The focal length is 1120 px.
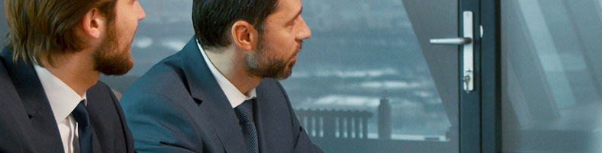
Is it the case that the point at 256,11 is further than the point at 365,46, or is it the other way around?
the point at 365,46

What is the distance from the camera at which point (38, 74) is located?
64.3 inches

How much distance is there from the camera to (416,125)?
12.6 ft

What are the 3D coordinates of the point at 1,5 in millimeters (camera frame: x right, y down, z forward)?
(-1130, -267, 4258)

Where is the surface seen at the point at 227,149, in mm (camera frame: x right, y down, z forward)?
(-140, 138, 2123)

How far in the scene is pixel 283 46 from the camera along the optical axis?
2.22 metres

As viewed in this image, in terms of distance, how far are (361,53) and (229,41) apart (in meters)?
1.73

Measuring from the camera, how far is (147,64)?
161 inches

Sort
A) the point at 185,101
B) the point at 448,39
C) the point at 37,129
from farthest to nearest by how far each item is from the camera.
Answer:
the point at 448,39 > the point at 185,101 > the point at 37,129

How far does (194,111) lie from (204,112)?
38mm

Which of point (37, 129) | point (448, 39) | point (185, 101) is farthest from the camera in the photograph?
point (448, 39)

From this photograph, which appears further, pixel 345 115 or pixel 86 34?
pixel 345 115

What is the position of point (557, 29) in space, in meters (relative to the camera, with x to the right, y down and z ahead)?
(0.86, -0.16, 3.71)

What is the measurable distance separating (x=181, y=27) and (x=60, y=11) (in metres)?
2.48

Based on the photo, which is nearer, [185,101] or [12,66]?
[12,66]

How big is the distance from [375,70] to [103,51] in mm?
2277

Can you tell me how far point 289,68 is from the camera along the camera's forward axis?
7.36ft

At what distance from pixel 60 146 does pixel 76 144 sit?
0.10m

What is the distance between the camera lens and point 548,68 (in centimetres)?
372

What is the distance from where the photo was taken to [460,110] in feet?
12.4

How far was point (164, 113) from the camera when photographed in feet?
6.69

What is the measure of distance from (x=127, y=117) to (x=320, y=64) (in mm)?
1889

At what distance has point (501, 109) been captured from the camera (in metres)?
3.77
